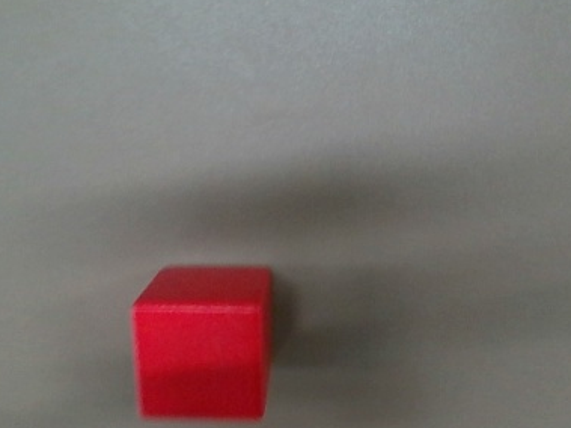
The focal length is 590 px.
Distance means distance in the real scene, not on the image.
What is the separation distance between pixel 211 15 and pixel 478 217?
13.9 centimetres

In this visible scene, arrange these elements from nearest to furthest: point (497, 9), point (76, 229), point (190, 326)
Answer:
point (190, 326) → point (497, 9) → point (76, 229)

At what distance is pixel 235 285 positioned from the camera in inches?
8.95

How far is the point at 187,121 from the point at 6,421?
6.71 inches

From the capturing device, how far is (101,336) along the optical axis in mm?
266

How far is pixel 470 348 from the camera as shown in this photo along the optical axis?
0.858 feet

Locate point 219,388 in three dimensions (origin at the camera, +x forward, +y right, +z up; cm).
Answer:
(20.5, -2.4, -6.2)

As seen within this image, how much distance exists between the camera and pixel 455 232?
9.93 inches

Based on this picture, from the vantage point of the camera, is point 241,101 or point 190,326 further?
point 241,101

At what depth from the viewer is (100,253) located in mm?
258

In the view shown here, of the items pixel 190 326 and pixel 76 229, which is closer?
pixel 190 326

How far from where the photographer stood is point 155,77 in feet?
0.801

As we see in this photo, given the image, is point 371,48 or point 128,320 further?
point 128,320

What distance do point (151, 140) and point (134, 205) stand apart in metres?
0.029

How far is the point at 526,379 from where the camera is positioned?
263 mm

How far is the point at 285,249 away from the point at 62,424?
13.9cm

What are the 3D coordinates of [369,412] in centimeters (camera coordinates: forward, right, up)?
(26.9, 4.0, -9.3)

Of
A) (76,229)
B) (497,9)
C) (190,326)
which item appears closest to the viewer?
(190,326)

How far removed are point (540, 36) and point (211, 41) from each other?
13.2cm

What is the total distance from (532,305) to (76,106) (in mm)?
216

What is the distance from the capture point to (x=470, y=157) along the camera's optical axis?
0.808 ft

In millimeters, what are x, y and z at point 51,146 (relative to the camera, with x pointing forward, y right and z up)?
(251, -100, 28)

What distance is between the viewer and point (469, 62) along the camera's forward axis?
0.240m
